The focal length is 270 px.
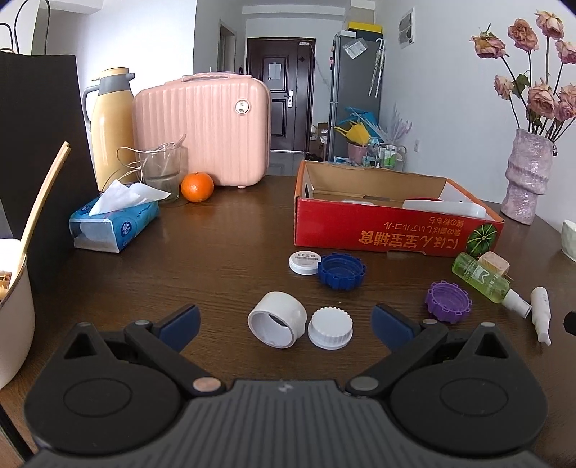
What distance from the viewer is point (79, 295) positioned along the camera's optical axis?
0.245 m

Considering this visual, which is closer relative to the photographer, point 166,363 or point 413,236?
point 166,363

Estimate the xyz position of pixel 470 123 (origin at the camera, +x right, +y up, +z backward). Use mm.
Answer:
(917, 580, -1019)

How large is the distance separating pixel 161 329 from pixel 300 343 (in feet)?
0.495

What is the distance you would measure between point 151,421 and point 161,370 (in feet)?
0.076

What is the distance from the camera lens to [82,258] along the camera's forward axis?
310 mm

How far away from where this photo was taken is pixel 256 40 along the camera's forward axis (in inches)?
145.90

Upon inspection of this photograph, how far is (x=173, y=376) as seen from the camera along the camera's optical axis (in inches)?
2.40

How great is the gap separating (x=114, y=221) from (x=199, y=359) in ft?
0.762

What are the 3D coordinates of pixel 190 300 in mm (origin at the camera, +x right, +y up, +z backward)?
(-100, -63, -262)

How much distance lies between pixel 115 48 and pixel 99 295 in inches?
130.62

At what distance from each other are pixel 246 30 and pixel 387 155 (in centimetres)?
376.6

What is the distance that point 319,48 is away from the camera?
145.46 inches

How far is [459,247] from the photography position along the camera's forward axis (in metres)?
0.340

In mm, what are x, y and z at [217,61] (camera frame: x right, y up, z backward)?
(-883, 2280, -2808)

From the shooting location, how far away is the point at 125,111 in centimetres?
49.5

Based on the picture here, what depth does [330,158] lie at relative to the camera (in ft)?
10.139

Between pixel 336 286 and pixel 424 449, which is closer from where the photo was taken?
pixel 424 449

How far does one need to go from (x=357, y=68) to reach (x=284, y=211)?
284.1cm

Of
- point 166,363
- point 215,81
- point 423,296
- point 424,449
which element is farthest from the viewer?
point 215,81

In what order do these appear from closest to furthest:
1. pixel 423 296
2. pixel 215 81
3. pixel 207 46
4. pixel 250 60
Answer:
pixel 423 296, pixel 215 81, pixel 207 46, pixel 250 60

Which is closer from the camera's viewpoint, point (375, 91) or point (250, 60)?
point (375, 91)

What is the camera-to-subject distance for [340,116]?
2721 millimetres
